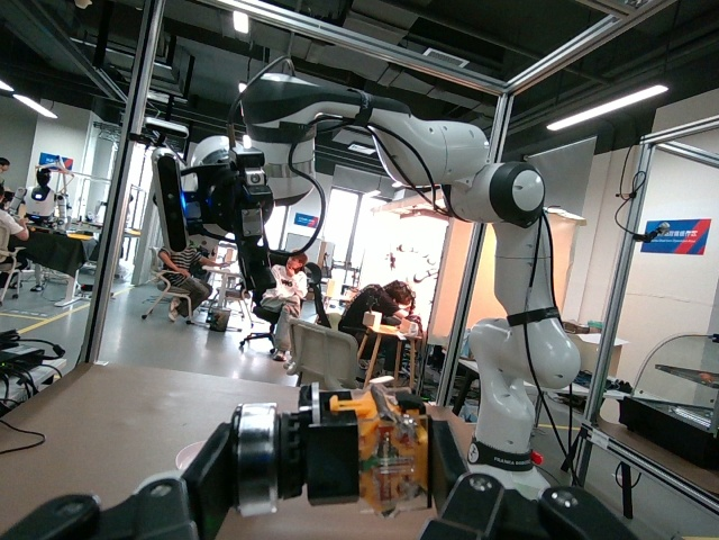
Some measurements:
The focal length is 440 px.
How far does the camera sit from point (48, 366)?
46 inches
How far away from the viewer does point (196, 515) sit?
5 inches
the depth at point (157, 518)?
4 inches
So which is further, point (448, 401) or point (636, 387)?
point (636, 387)
What's the camera depth reading for point (299, 197)?
25 inches
